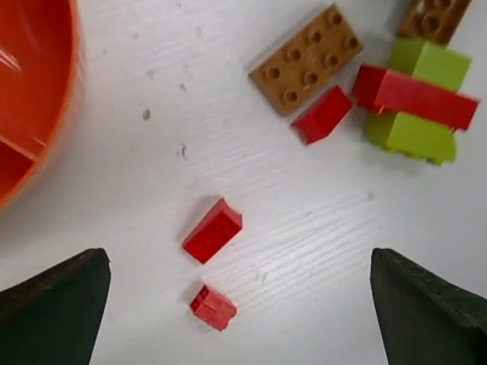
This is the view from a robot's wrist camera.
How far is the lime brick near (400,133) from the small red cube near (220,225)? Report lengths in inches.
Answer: 4.4in
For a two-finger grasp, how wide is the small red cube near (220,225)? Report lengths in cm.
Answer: 1.8cm
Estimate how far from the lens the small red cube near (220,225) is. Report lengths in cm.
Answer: 25.6cm
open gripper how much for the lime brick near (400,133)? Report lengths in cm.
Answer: 2.1cm
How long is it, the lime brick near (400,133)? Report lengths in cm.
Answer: 5.4cm
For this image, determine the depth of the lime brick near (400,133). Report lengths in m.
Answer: 0.262m
